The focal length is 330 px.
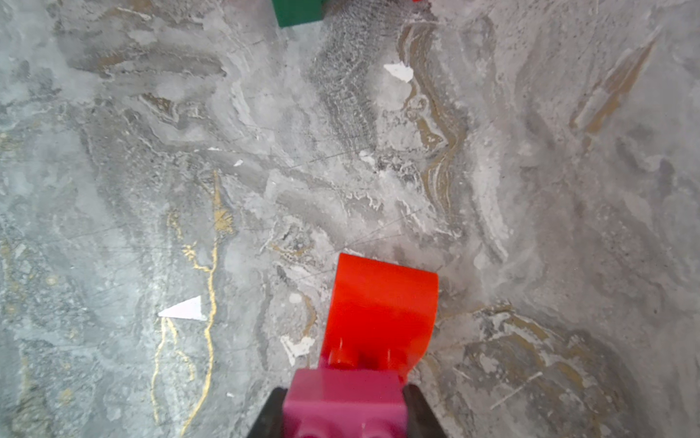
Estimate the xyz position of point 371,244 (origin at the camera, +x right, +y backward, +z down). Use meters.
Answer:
(0.009, -0.139, 0.010)

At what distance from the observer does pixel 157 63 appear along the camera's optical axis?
140 mm

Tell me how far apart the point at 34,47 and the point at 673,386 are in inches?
12.05

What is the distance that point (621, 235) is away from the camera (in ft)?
0.47

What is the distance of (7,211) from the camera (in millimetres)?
136

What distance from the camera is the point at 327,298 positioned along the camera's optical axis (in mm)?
138

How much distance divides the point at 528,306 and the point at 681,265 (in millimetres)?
69

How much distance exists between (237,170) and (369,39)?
0.08 meters

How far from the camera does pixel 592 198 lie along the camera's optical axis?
0.14 m

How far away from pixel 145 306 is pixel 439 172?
13.6 centimetres

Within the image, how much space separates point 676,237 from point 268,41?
19.5 cm

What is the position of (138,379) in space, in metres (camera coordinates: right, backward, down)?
(-0.089, -0.135, 0.063)

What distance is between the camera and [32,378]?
0.438ft

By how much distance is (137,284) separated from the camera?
136mm

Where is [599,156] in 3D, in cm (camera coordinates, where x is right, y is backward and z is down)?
(10.9, -14.3, -2.5)

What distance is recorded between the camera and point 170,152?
0.14m

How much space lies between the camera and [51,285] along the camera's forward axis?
0.443 feet

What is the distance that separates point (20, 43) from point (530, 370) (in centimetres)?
25.5
